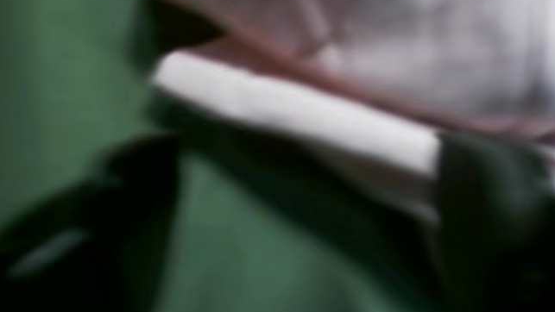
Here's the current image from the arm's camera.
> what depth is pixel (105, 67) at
6.0 inches
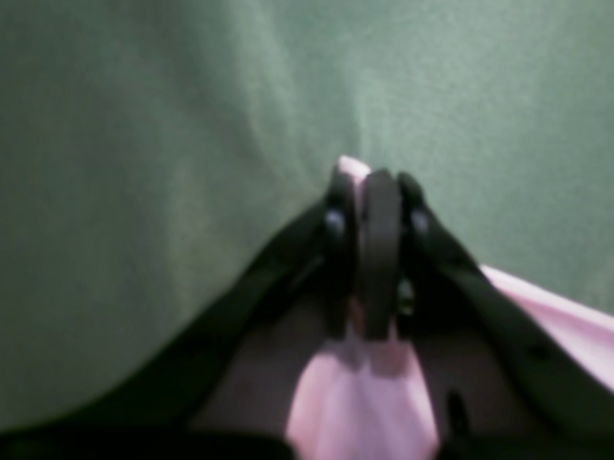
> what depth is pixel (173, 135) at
4.5 inches
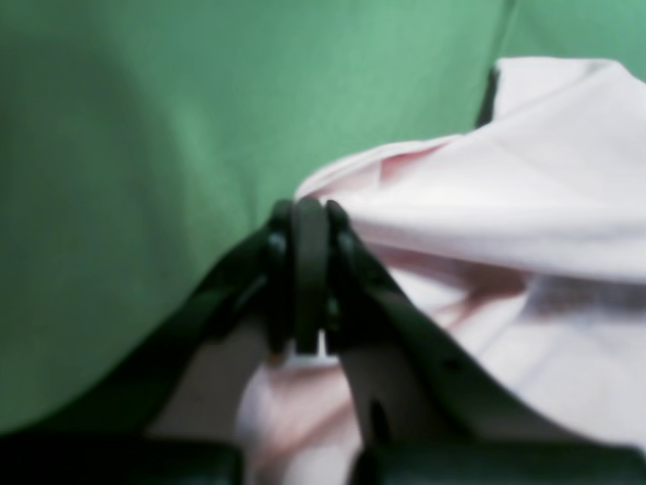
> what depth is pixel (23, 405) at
5.3 inches
